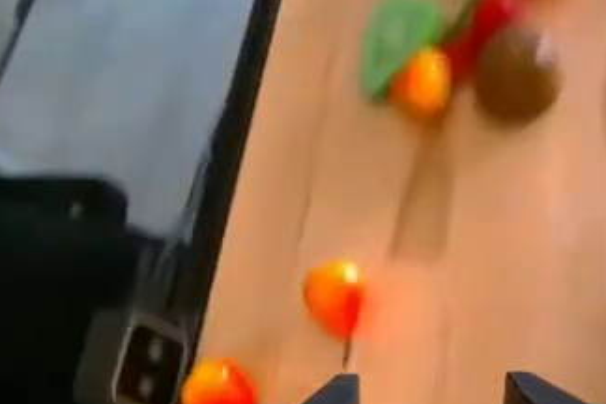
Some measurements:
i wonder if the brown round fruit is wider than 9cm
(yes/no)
no
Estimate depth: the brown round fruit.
~31.7cm
